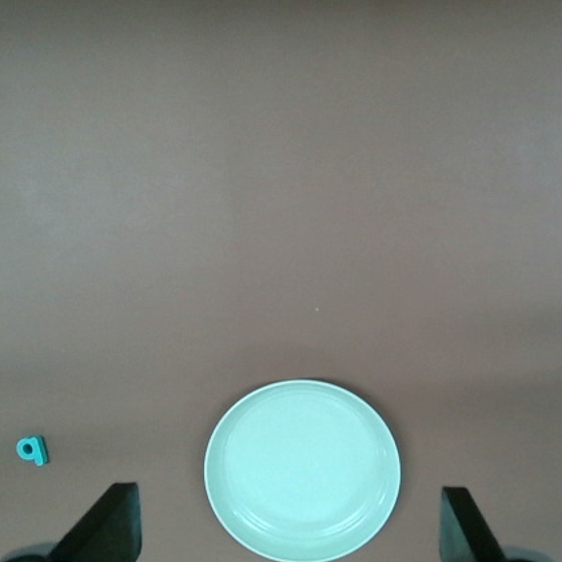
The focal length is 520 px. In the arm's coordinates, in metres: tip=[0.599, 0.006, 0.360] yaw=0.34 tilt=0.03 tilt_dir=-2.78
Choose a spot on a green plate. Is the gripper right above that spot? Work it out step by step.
Green plate: pixel (301, 471)
Spot straight below the gripper: (324, 327)
Offset right in the picture ≈ -0.026 m
Offset up in the picture ≈ -0.153 m
Picture right, in the arm's axes = (cos(yaw), sin(yaw)) = (cos(0.34), sin(0.34)) = (0.943, 0.333)
Picture up, in the arm's axes = (-sin(yaw), cos(yaw)) = (-0.333, 0.943)
Move = offset right × picture right + offset up × picture up = -0.026 × (0.943, 0.333) + (-0.153) × (-0.333, 0.943) = (0.026, -0.153) m
Target = tip + move = (0.599, 0.006) + (0.026, -0.153) = (0.625, -0.147) m
Distance to move = √(0.026² + (-0.153)²) = 0.155 m
Lined up (within 0.02 m)? 0.155 ≥ 0.02, so no
